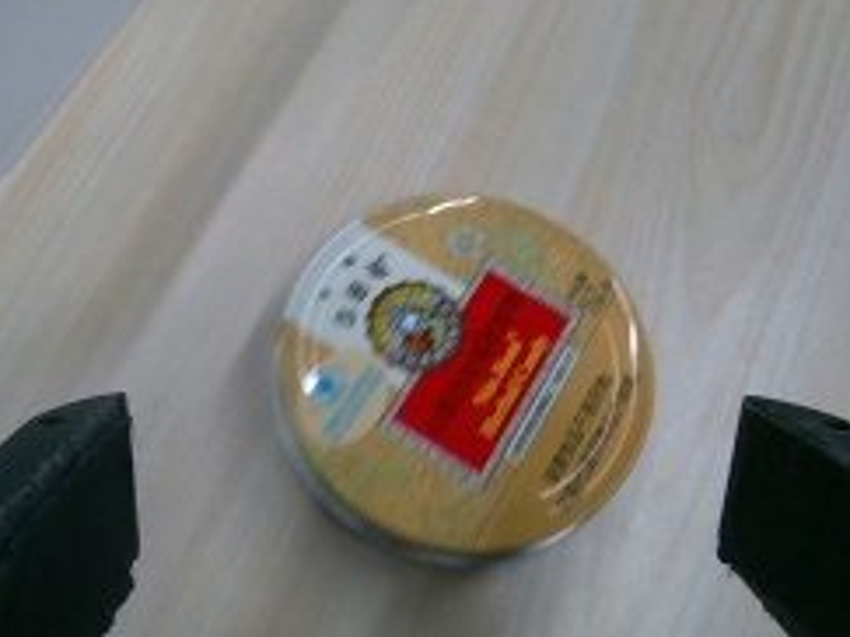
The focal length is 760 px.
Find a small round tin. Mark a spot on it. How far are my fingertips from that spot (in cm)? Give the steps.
Where the fingertips would meet: pixel (428, 439), depth ≈ 11.4 cm
Small round tin: pixel (463, 358), depth ≈ 13.9 cm
Forward = object depth - fingertip depth = 13.9 - 11.4 = 2.5 cm
Right of the fingertips ≈ 0.9 cm
Down from the fingertips ≈ -1.3 cm
Total distance = √(forward² + right² + down²) = √(2.5² + 0.9² + (-1.3)²) = 3.0 cm
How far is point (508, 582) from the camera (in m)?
0.151
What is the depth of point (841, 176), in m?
0.190
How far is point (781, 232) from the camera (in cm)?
18.3
